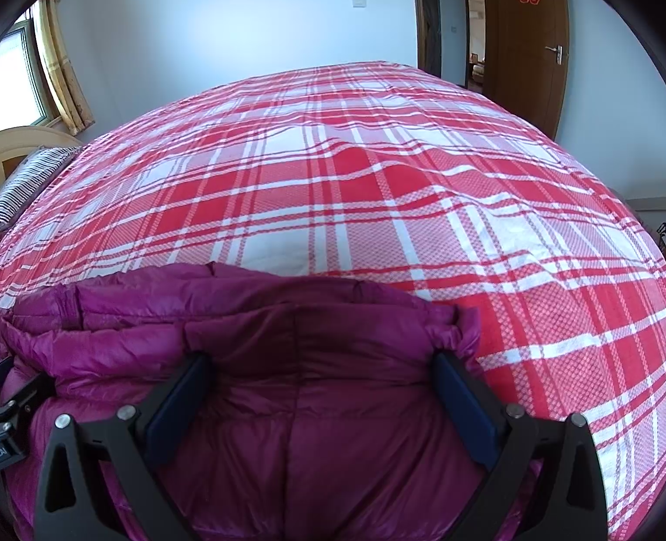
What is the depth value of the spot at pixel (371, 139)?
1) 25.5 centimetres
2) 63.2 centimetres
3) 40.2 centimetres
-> 1
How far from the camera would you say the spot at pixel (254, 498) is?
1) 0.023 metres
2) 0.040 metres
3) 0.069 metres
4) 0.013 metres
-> 3
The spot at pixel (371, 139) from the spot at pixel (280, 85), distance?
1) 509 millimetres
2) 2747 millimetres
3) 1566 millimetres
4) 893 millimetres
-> 1
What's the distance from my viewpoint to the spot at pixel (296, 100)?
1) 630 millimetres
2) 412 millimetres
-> 2
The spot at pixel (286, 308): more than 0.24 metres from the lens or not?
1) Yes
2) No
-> 2
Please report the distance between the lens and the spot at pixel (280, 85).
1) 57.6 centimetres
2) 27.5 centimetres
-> 1
